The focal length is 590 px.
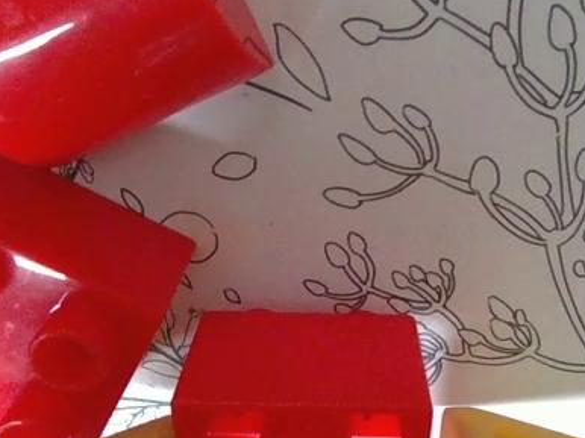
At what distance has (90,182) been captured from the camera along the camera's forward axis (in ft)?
0.28

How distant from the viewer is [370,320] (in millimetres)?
90

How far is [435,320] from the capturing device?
0.09m

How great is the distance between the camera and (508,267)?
0.286 feet

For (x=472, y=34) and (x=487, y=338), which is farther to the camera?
(x=487, y=338)

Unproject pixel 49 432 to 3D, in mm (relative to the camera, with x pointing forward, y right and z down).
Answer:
(79, -32, 28)

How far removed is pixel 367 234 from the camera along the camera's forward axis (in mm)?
86

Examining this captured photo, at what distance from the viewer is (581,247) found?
0.09 m

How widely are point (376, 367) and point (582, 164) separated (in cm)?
4.0

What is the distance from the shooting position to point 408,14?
0.238 ft

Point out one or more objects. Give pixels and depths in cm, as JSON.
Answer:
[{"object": "red lego", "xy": [297, 409], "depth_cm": 7.4}]

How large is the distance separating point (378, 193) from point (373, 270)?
1.3 centimetres

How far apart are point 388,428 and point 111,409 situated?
36 mm

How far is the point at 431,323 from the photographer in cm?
9.3

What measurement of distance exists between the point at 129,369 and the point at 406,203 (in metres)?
0.04

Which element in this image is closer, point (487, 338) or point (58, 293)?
point (58, 293)

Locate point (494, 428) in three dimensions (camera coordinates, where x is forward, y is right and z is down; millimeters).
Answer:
(81, 28, 29)
